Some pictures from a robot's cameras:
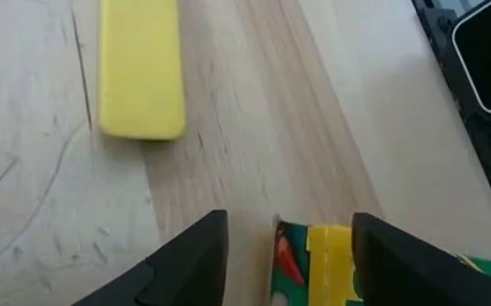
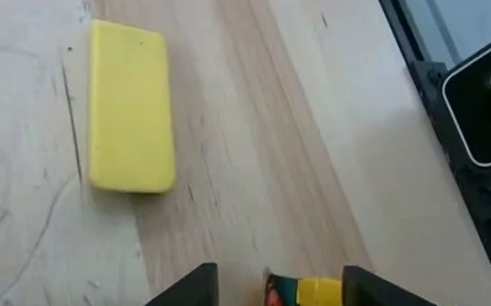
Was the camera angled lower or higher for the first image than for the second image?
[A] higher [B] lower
B
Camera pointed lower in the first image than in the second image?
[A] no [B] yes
B
